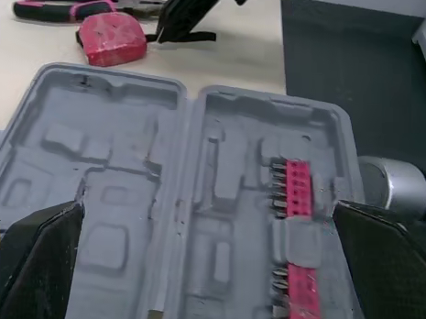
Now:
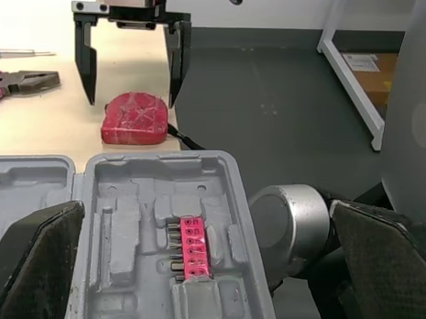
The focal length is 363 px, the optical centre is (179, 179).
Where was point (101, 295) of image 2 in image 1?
[199, 216]
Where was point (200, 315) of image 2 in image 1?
[299, 253]
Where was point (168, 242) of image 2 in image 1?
[271, 180]
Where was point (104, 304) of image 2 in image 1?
[202, 225]
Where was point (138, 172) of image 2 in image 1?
[245, 111]
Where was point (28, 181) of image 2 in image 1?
[138, 100]
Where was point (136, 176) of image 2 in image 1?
[242, 114]
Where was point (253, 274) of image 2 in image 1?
hidden
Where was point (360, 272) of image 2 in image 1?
on the gripper
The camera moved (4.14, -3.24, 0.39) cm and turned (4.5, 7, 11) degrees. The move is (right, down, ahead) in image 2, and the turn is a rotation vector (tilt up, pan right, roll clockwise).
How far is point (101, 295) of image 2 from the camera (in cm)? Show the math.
In image 1: (199, 216)
Lens distortion: small
Corrected for the turn = (199, 216) rotated by (-4.5, -7, -11) degrees = (164, 245)
Shift in x = 164 - 101 = 63 px
Pixels from centre = 164 - 179 = -15 px
Depth = (focal length * move right - pixels from centre * move ahead) / shift = (363 * 4.14 - (-15) * 0.39) / 63 = (1502.82 - (-5.85)) / 63 = 1508.67 / 63 = 23.9 cm
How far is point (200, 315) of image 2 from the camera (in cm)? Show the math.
In image 1: (299, 253)
Lens distortion: small
Corrected for the turn = (299, 253) rotated by (-4.5, -7, -11) degrees = (267, 260)
Shift in x = 267 - 200 = 67 px
Pixels from centre = 267 - 179 = 88 px
Depth = (focal length * move right - pixels from centre * move ahead) / shift = (363 * 4.14 - 88 * 0.39) / 67 = (1502.82 - 34.32) / 67 = 1468.5 / 67 = 21.9 cm
